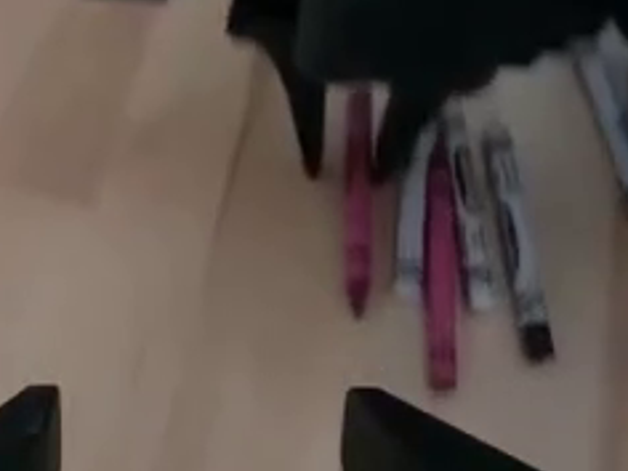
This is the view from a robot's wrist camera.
Question: Of the spot at <107, 408> and the spot at <381, 424>, which is a longer way from the camera?
Answer: the spot at <107, 408>

Question: How far off is the spot at <435, 214> from whoever took this picture? A rough figure will do.
Answer: 31 centimetres

Question: Less than 69 centimetres from the camera: is that where the spot at <435, 288> is?
Answer: yes

Question: Checking: how far is the spot at <536, 126> from the spot at <381, 424>? A rough figure will do.
Answer: 26 centimetres

